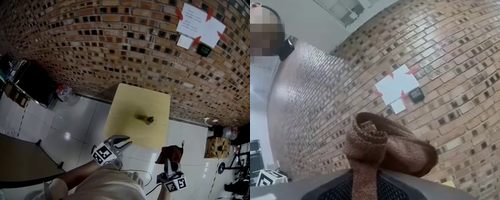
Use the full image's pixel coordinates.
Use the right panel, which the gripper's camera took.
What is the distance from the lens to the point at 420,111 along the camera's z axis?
67.0cm

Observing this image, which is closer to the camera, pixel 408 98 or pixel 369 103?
pixel 408 98

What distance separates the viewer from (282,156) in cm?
185.7

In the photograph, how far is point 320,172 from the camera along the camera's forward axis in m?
1.00

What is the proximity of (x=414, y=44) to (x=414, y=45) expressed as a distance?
15 mm

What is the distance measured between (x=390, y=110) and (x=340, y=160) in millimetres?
778

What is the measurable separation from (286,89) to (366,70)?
2.41 meters

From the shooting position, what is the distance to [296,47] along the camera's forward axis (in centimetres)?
216.1

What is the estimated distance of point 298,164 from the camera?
1325mm

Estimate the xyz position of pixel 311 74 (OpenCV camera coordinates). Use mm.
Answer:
(-1009, -455, 1396)

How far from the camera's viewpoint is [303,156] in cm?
124.7

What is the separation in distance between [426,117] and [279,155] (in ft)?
13.85

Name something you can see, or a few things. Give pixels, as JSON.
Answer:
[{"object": "brown cloth", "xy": [381, 147]}]

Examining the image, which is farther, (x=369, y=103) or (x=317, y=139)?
(x=317, y=139)

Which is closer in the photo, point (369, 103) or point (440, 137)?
point (440, 137)

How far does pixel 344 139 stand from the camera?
2.989 feet

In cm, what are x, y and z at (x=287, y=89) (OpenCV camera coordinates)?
(-218.9, -37.2, 192.7)

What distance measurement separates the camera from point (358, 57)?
1005 millimetres
